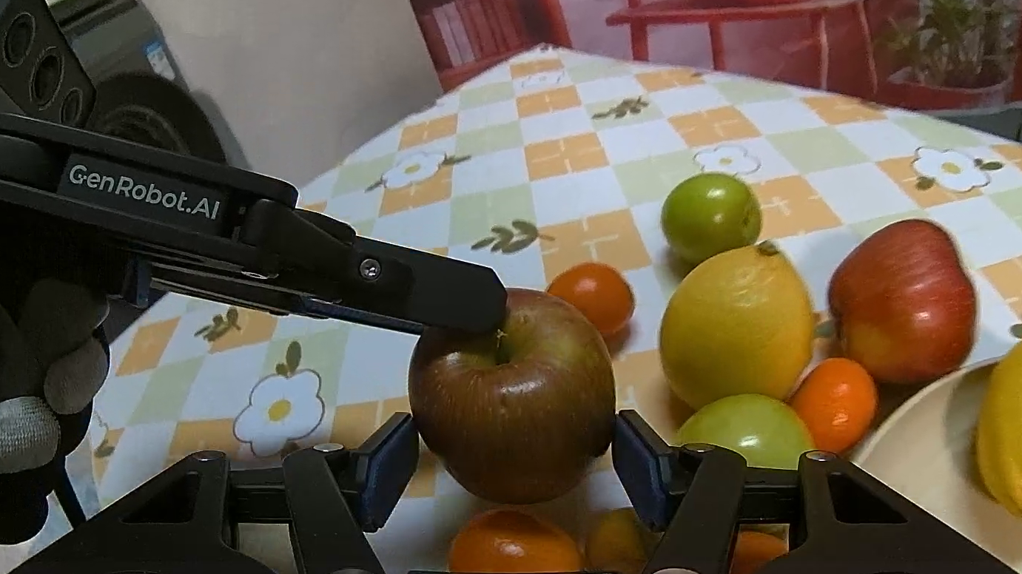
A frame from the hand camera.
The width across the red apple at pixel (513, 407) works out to 0.051 metres.
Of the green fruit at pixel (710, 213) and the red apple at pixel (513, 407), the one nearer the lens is the red apple.
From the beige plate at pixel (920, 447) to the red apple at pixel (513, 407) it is 0.140 metres.
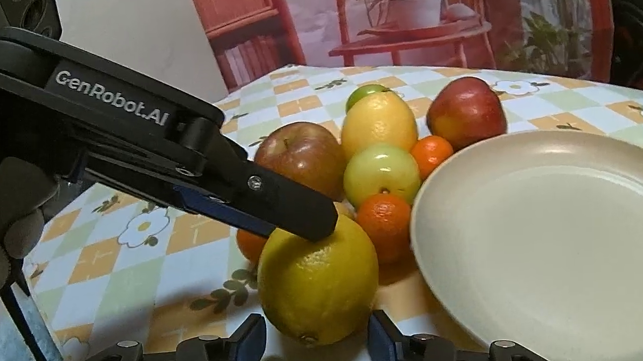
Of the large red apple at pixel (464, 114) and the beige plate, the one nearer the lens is the beige plate.
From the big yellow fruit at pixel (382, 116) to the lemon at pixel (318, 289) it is 0.151 metres.
